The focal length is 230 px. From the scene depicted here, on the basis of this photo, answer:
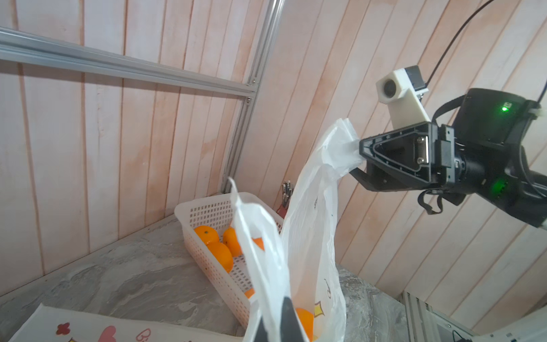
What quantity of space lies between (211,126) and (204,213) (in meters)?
0.26

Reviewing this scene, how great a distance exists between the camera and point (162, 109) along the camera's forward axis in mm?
543

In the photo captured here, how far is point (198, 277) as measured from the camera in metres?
0.53

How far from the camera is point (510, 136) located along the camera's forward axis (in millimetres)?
251

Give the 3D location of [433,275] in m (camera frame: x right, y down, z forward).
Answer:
(0.500, 0.306, 0.683)

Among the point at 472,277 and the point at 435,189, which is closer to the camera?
the point at 435,189

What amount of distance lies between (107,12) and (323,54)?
0.53 m

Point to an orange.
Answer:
(305, 321)

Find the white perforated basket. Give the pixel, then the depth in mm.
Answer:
[208, 214], 614 mm

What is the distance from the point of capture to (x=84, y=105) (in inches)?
16.02

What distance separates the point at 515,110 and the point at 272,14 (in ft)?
2.14

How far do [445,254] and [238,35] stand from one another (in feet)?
2.79

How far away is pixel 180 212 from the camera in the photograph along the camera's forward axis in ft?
1.76

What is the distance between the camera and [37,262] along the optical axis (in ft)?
1.40

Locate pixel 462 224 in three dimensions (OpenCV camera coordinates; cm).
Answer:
(54.4, 14.5, 63.1)

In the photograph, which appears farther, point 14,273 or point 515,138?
point 14,273

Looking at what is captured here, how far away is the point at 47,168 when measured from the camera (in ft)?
1.29

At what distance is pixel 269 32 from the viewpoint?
72.1cm

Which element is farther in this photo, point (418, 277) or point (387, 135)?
point (418, 277)
